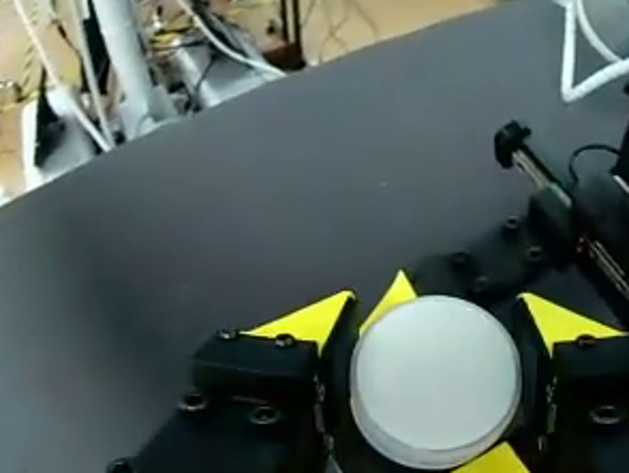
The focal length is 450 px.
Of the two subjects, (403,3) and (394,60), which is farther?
(403,3)

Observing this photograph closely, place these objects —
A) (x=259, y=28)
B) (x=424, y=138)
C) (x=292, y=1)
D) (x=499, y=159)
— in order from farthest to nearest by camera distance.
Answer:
(x=259, y=28) > (x=292, y=1) > (x=424, y=138) > (x=499, y=159)

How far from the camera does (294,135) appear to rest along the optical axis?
42.7 centimetres

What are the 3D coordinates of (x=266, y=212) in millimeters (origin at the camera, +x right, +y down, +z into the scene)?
(-41, -19, 380)

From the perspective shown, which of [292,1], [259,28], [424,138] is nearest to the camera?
[424,138]

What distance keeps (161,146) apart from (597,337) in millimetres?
433

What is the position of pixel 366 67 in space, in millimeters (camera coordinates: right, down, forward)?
(55, -188, 478)

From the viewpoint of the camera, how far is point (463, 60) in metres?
0.47

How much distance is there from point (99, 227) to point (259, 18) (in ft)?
5.96

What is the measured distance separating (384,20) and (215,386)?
6.684 ft

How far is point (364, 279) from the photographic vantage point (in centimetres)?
33.5

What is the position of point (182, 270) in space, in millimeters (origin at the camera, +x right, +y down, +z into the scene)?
(-107, 31, 355)

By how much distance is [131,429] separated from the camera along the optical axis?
286 mm

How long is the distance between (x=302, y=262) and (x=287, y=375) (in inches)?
10.50

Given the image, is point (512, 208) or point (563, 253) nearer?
point (563, 253)

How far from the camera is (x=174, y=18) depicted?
1.65 m

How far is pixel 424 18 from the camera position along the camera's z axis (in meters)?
1.82

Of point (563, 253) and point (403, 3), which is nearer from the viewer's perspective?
point (563, 253)

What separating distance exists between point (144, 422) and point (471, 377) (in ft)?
0.91

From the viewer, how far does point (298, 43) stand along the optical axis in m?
1.55

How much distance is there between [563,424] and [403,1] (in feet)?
7.33

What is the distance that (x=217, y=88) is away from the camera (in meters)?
1.17

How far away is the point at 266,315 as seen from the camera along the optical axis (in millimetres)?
328
